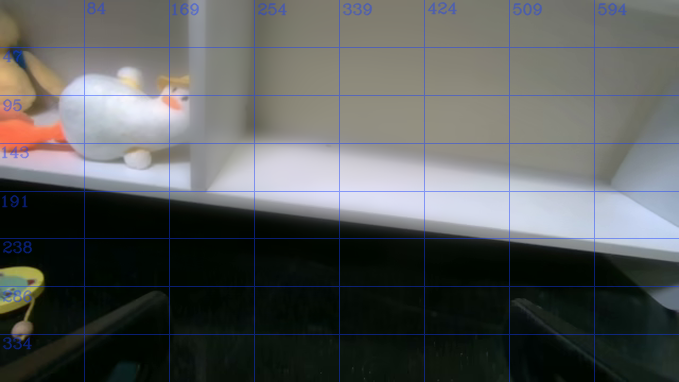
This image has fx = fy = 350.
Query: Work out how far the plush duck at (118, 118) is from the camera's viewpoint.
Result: roughly 29.1 cm
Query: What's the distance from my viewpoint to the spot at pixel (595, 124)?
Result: roughly 48.5 cm
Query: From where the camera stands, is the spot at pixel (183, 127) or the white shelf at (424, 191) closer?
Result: the spot at pixel (183, 127)
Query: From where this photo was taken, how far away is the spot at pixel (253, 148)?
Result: roughly 40.3 cm
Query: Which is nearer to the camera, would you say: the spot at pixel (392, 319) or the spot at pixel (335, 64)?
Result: the spot at pixel (392, 319)
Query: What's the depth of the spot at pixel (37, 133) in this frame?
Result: roughly 31.3 cm
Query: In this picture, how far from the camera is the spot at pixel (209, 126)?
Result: roughly 28.7 cm
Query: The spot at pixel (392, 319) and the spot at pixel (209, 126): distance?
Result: roughly 23.6 cm
